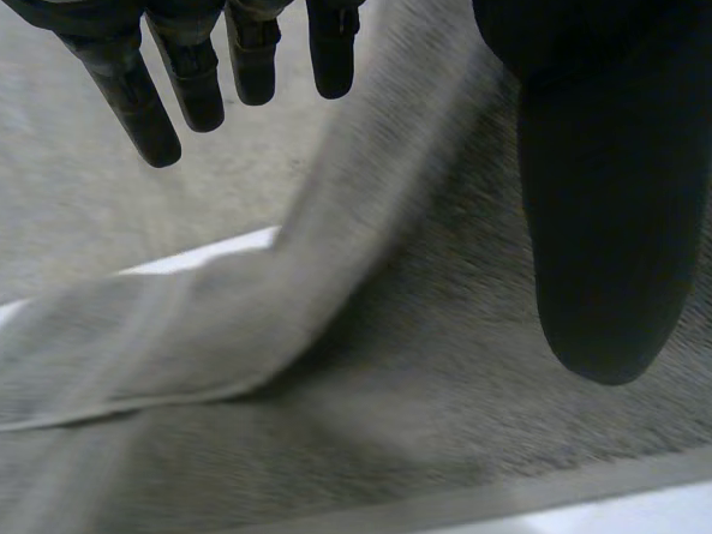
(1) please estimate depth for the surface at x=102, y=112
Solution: 51 centimetres.
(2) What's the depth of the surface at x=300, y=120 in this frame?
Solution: 66 centimetres.
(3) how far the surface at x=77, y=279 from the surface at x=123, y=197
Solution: 10 centimetres.
